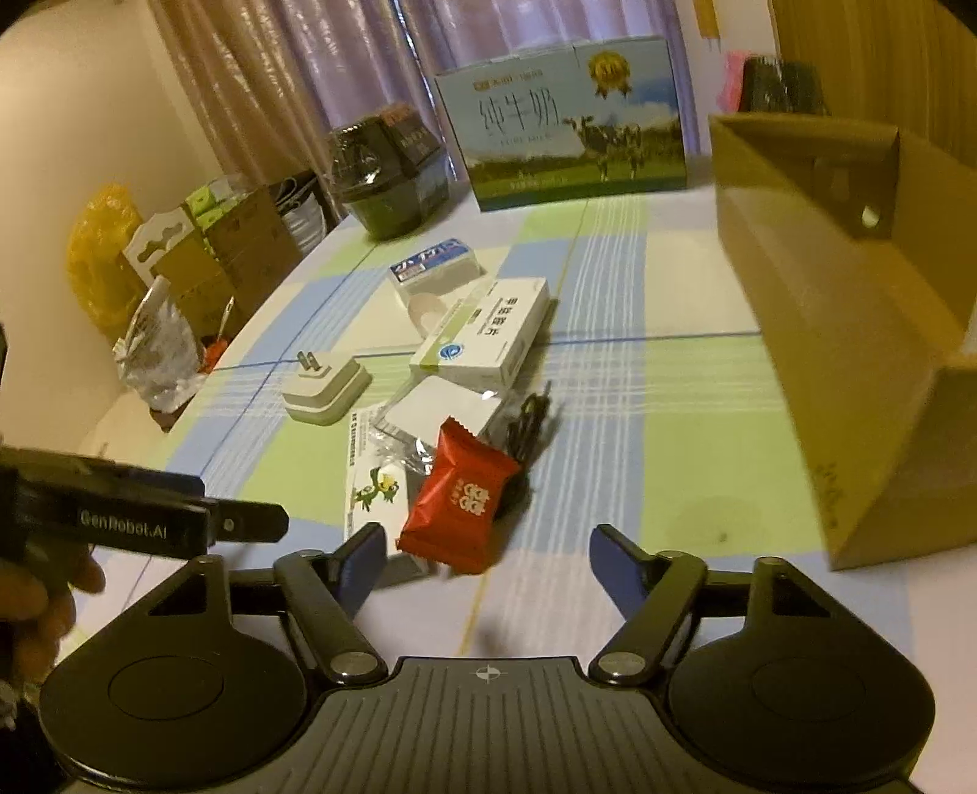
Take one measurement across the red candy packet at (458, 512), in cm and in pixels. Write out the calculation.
Physical size ~ 6.4 cm
Opposite edges: (440, 561), (485, 444)
Size in the image = sqrt((485 - 440)**2 + (561 - 444)**2) = 125 px
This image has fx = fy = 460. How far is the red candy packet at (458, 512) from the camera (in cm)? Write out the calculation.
Distance from the camera = focal length * physical size / size in the image = 460 * 6.4 / 125 = 23.6 cm
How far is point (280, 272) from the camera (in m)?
1.301
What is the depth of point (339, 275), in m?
0.568
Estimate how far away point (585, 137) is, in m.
0.459
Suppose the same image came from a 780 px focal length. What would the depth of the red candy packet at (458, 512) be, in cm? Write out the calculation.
Distance from the camera = focal length * physical size / size in the image = 780 * 6.4 / 125 = 39.9 cm
